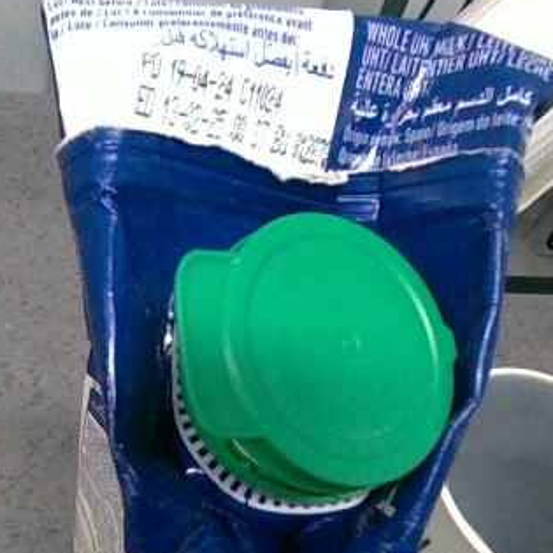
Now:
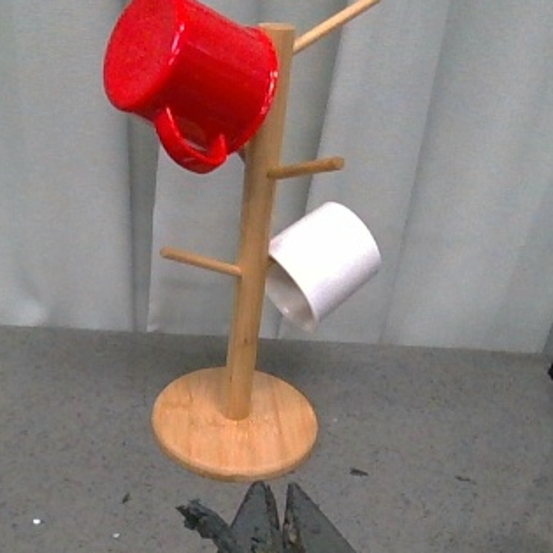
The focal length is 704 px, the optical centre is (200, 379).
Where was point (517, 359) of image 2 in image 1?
hidden
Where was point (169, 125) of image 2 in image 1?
out of view
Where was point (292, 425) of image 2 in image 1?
out of view
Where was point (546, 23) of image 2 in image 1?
out of view
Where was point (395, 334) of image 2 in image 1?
hidden
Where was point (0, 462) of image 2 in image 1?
out of view
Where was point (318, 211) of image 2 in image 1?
out of view
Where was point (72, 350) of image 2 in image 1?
out of view
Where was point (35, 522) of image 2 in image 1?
out of view
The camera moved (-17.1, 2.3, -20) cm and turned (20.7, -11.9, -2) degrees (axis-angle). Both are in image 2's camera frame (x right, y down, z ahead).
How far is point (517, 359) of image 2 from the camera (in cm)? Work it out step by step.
In image 1: hidden, so can't triangulate
Depth by eye ≈ 68.2 cm
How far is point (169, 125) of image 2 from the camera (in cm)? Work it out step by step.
In image 1: out of view, so can't triangulate
Depth by eye ≈ 36.0 cm
